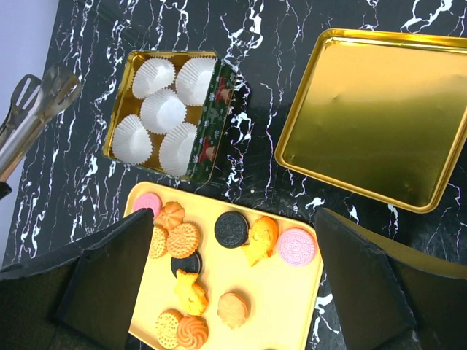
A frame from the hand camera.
Sorting the swirl cookie located at [192, 331] and the orange fish-shaped cookie located at [263, 235] by pixel x in ascending order, which comes first, the swirl cookie located at [192, 331] or the orange fish-shaped cookie located at [263, 235]? Answer: the swirl cookie
If the box drawn around the orange fish-shaped cookie located at [263, 235] is expanded until it covers the swirl cookie located at [192, 331] too, which vertical edge of the box stays where it was, the right or left one? Answer: right
If you pan a magnifier downward starting at the photo's top edge, which of the swirl cookie located at [192, 331] or the orange fish-shaped cookie located at [263, 235] does it pass over first? Answer: the orange fish-shaped cookie
